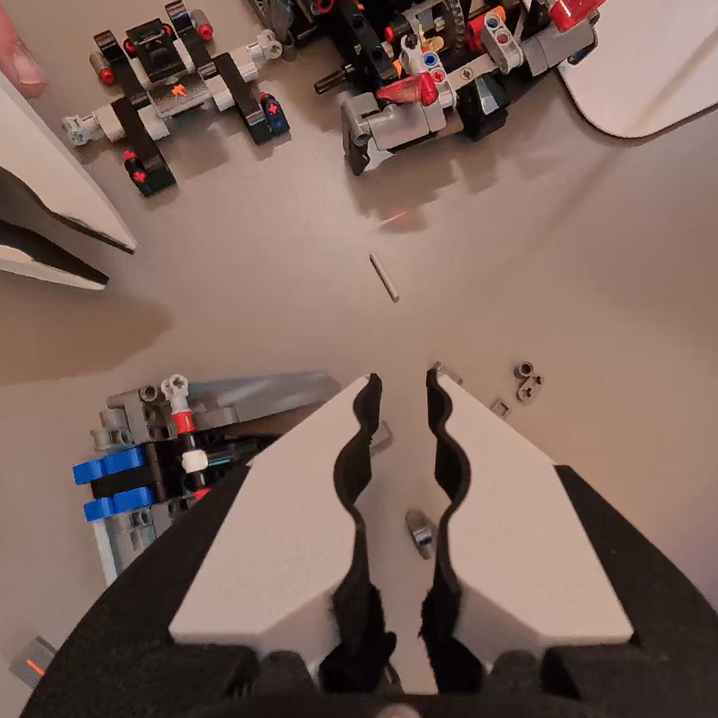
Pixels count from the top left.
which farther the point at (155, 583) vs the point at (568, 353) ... point at (568, 353)
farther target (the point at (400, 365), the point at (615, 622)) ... point at (400, 365)
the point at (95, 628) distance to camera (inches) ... 2.5
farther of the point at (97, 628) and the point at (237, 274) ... point at (237, 274)
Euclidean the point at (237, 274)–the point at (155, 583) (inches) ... 6.8
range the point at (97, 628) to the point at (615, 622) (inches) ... 2.9
